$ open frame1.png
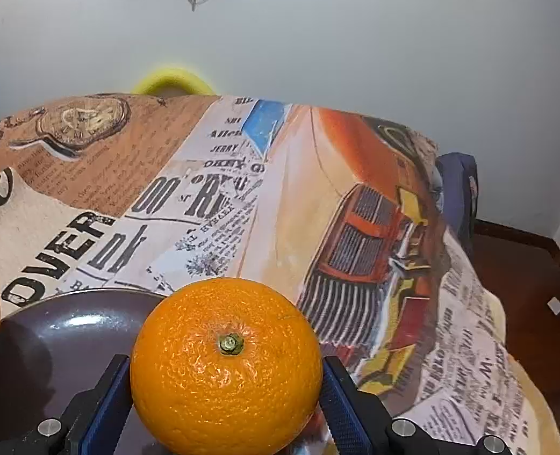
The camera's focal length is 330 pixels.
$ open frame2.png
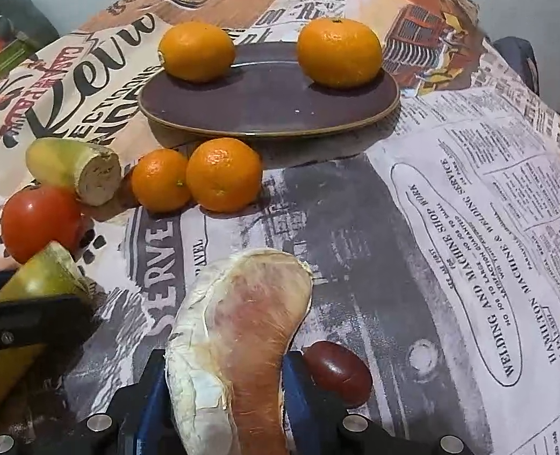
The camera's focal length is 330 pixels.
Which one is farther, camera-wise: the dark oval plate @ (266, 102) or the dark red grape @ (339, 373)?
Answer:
the dark oval plate
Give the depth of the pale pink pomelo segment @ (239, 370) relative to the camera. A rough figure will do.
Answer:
approximately 4 in
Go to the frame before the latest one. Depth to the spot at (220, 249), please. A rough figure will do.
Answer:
approximately 10 in
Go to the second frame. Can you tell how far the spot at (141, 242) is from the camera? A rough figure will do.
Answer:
approximately 6 in
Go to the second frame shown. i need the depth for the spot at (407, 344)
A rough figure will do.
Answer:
approximately 5 in
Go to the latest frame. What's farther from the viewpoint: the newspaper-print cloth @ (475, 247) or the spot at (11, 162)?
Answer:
the spot at (11, 162)
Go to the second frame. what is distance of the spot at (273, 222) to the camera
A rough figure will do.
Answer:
approximately 6 in
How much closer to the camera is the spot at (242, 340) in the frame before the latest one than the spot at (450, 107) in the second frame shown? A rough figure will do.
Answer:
5 in
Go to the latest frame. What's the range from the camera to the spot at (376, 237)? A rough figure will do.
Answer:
approximately 6 in
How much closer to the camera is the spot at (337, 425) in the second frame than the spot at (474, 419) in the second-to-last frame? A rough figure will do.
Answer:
3 in
